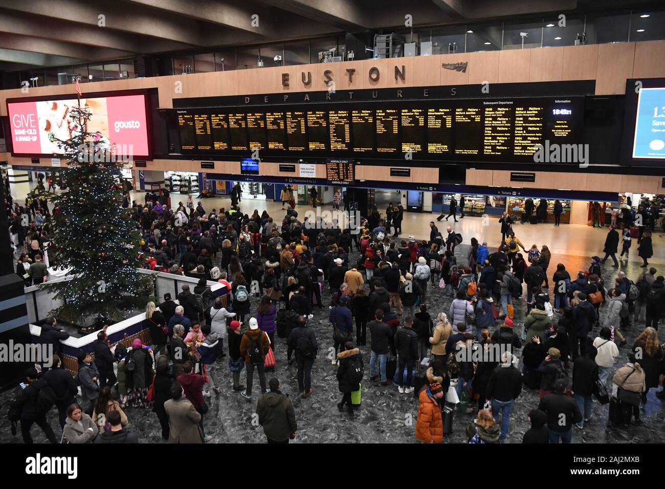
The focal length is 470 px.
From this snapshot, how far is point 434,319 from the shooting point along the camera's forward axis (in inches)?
455

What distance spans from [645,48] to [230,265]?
11981mm

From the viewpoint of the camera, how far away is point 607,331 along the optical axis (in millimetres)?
7422

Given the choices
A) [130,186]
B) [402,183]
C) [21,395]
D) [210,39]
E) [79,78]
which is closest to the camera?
[21,395]

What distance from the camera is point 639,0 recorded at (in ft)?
44.2

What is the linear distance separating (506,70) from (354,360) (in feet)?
33.6

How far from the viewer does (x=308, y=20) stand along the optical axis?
18422 millimetres

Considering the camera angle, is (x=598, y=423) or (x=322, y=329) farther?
(x=322, y=329)

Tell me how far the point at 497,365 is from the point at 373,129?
34.0ft

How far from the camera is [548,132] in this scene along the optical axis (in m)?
13.0

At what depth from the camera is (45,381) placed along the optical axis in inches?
271

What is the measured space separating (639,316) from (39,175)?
1423 inches

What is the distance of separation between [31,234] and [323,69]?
39.0 ft

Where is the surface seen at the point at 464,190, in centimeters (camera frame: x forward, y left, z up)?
(1487, -421, 173)

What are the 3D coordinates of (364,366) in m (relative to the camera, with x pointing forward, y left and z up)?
(9.34, -0.65, -2.44)

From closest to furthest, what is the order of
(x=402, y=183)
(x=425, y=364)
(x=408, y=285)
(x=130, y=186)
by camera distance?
(x=425, y=364) → (x=408, y=285) → (x=402, y=183) → (x=130, y=186)

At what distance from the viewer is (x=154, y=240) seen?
52.0 feet

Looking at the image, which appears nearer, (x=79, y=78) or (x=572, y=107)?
(x=572, y=107)

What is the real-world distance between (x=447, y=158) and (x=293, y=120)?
18.9 ft

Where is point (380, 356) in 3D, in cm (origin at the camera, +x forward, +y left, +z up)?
(850, -87, -204)

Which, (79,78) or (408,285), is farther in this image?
(79,78)

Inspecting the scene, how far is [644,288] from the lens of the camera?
1051 centimetres

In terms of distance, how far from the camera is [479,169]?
47.2 ft
